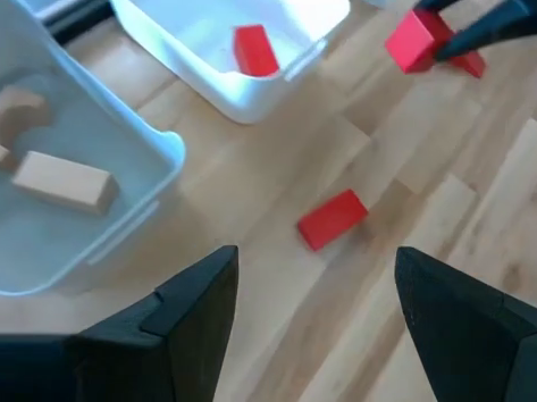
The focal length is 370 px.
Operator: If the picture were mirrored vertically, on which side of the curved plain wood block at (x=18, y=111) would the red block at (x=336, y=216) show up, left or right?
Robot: right
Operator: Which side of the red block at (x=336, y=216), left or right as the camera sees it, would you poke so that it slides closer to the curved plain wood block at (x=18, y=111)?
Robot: right
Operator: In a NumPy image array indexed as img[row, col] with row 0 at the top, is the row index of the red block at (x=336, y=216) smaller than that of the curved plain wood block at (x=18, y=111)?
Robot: no
